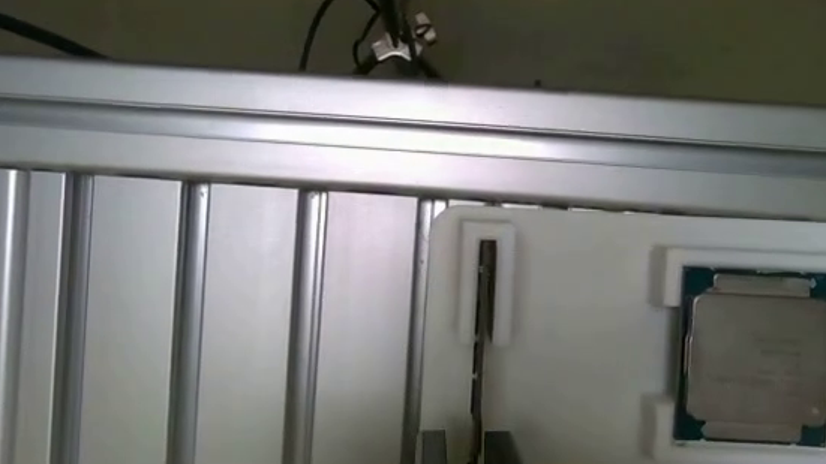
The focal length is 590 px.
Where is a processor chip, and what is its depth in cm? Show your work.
Position in the image: (759, 355)
Endpoints: (752, 442), (760, 272)
Apparent size = √((760 - 752)² + (442 - 272)²) = 170 px
True size ≈ 5.1 cm
Depth = focal length · true size / apparent size = 590 · 5.1 / 170 = 17.7 cm
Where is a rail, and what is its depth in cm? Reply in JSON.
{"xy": [246, 118], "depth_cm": 19.6}
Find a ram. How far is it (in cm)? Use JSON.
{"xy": [475, 388], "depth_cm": 18.5}
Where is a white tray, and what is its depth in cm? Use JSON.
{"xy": [574, 313], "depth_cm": 18.6}
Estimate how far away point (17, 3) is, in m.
1.036
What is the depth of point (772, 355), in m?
0.171
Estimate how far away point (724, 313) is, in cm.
17.2
